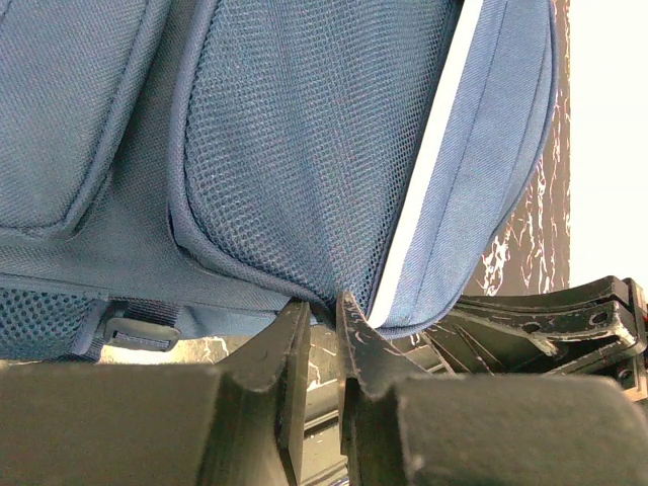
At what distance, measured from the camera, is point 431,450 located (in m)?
0.035

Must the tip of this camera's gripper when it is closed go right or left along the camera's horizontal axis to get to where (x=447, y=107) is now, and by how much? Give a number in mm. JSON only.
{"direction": "right", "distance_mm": 53}

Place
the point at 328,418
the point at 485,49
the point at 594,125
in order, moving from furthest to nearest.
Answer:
1. the point at 594,125
2. the point at 328,418
3. the point at 485,49

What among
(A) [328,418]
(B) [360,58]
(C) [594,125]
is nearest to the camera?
(B) [360,58]

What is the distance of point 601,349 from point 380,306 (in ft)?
0.393

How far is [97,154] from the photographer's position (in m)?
0.128

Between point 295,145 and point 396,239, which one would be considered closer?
point 295,145

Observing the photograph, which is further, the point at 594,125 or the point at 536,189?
the point at 594,125

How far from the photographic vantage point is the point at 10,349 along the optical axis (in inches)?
5.38

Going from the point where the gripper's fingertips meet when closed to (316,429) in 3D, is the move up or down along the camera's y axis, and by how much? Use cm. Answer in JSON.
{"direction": "down", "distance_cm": 15.4}

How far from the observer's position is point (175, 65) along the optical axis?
0.434ft

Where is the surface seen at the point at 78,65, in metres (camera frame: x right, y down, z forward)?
(-0.076, -0.056, 0.121)

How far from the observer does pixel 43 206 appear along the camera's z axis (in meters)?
0.124

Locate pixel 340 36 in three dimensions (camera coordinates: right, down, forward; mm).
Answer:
(5, -75, 141)

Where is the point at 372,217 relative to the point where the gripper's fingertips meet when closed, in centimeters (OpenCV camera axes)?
(2.0, -3.1, 0.6)

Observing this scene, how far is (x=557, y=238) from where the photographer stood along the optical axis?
0.686 m

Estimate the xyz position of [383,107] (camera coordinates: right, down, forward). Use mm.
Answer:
(22, -54, 152)

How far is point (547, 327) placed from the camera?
0.209 meters

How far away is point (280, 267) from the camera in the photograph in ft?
0.447

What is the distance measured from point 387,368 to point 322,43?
115 mm

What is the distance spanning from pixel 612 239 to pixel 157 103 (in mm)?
822

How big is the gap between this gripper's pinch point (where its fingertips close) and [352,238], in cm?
2.6

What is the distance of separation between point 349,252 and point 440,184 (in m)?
0.056

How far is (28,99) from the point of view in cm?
11.8

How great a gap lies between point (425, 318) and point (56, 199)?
0.497 feet

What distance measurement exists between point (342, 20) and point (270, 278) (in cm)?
9.5

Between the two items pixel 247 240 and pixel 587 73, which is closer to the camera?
pixel 247 240
